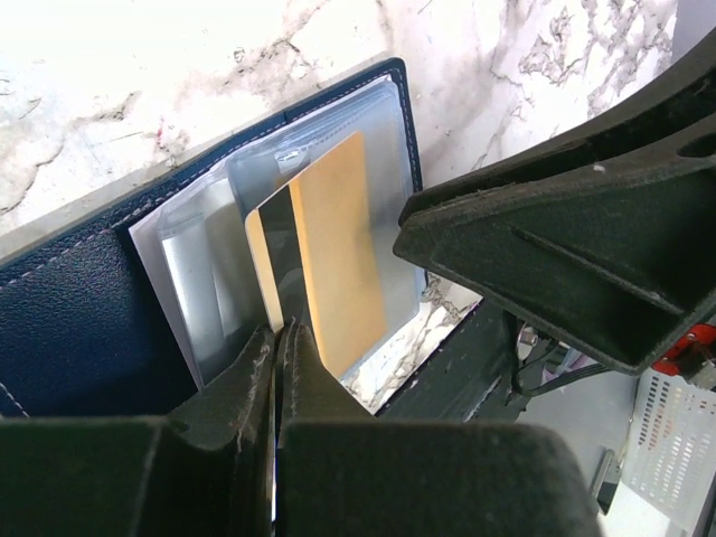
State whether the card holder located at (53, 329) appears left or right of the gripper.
left

